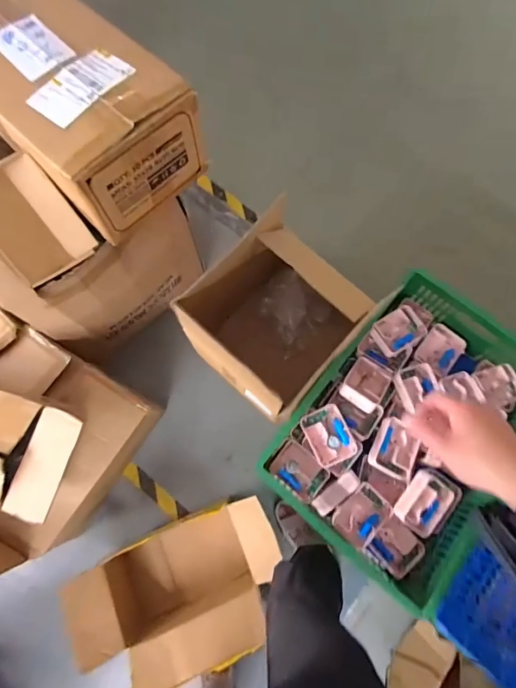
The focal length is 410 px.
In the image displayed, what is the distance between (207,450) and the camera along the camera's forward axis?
1.295m

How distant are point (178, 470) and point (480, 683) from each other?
892 millimetres

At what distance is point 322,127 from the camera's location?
2.041m

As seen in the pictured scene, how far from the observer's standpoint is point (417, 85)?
187.9 centimetres

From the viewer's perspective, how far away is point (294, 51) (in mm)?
1862

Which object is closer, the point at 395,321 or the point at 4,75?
the point at 4,75

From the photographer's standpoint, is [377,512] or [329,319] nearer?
[377,512]

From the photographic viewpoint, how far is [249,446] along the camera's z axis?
1.274 meters

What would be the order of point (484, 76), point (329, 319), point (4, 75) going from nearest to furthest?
point (4, 75) < point (329, 319) < point (484, 76)

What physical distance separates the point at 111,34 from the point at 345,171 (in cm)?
157.8

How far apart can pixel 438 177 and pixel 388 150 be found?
0.291 meters

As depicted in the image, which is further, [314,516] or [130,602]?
[130,602]

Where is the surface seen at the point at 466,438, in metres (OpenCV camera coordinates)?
(0.204, 0.091, 0.397)

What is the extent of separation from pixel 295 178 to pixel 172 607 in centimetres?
194.3

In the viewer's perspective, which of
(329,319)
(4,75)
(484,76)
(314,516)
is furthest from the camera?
(484,76)

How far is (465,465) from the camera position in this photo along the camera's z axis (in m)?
0.396

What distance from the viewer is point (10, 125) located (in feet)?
2.337

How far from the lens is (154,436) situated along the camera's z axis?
4.313ft

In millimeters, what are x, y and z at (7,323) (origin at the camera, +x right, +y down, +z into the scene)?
(-677, -56, 1126)

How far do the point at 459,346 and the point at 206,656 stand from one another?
1.022 meters

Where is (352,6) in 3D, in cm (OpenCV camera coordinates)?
(44.4, -158.1, 181.3)

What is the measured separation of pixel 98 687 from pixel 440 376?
1335mm

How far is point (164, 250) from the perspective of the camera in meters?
1.113
